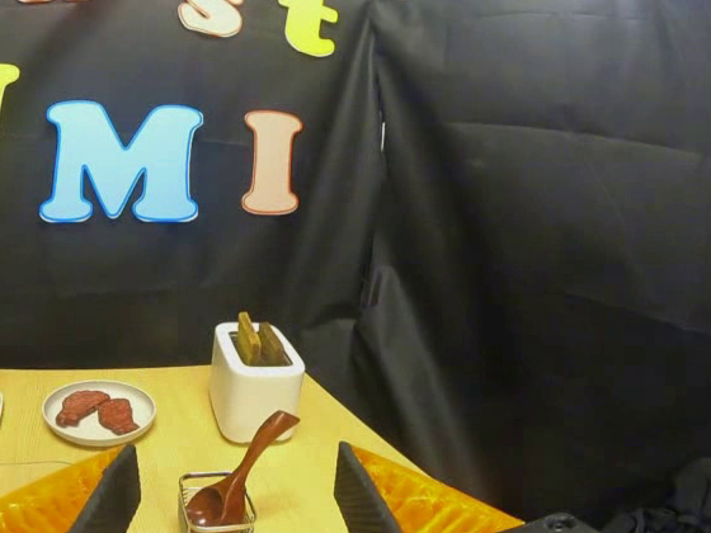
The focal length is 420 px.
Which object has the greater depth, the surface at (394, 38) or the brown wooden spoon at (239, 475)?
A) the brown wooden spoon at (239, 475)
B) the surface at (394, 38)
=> B
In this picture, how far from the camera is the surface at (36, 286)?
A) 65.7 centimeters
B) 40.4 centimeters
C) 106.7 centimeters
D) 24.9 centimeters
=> A
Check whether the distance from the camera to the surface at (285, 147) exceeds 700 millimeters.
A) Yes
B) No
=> A
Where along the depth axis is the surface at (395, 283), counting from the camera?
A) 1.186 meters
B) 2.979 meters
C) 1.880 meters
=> A
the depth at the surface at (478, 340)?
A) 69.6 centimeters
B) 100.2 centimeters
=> B
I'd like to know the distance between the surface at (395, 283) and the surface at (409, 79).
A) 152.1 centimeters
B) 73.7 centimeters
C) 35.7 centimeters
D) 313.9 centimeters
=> B
